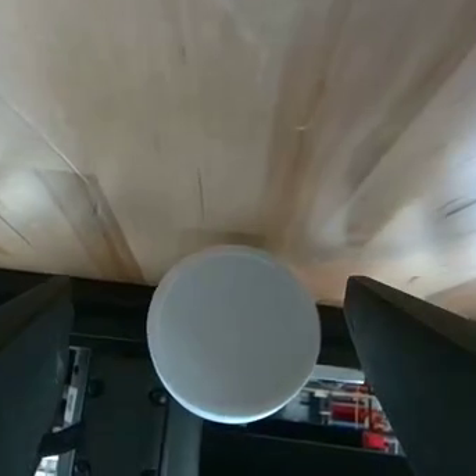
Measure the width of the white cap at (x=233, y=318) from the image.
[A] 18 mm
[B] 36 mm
B
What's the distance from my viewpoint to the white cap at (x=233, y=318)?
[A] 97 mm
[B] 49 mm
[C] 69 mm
A
